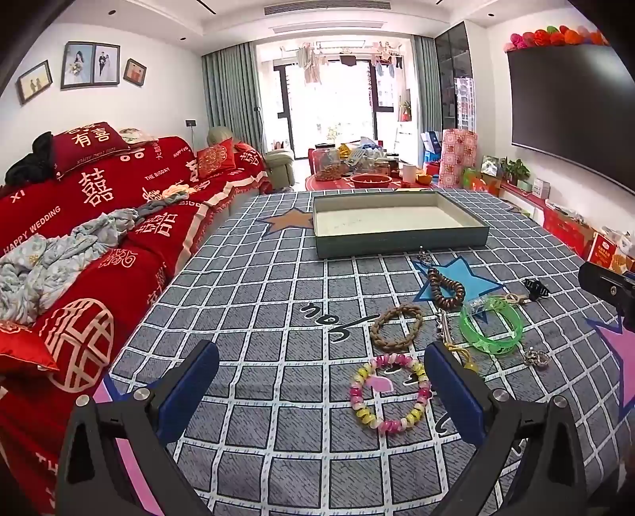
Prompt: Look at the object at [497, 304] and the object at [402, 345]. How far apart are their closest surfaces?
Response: ~0.04 m.

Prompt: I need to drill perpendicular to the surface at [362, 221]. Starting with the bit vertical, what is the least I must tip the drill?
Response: ~2°.

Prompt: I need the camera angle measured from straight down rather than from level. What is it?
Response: ~61°.

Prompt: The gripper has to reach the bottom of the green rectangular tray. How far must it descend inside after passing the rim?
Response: ~0.03 m.

